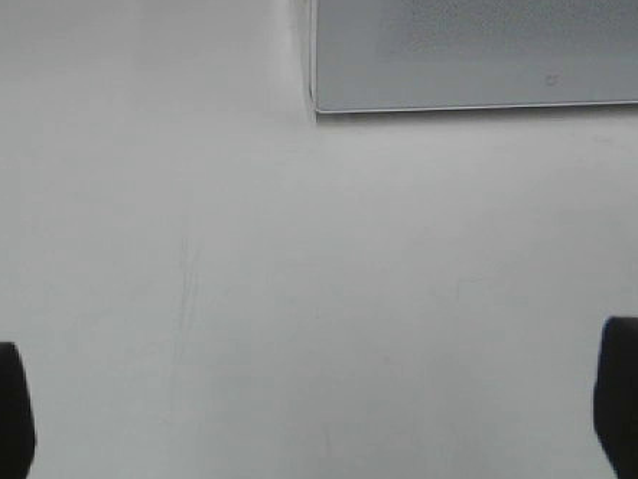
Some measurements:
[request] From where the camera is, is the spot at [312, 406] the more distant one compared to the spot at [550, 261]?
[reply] No
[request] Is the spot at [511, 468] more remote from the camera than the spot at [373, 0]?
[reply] No
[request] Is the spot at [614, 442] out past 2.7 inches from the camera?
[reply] Yes
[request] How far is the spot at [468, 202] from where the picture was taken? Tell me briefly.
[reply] Around 18.8 inches.
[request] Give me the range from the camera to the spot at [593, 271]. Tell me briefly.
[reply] Around 17.3 inches.
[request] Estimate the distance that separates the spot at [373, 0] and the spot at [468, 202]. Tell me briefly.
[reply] About 5.7 inches.
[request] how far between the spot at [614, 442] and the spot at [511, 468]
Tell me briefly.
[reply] Straight line: 10.3 inches.
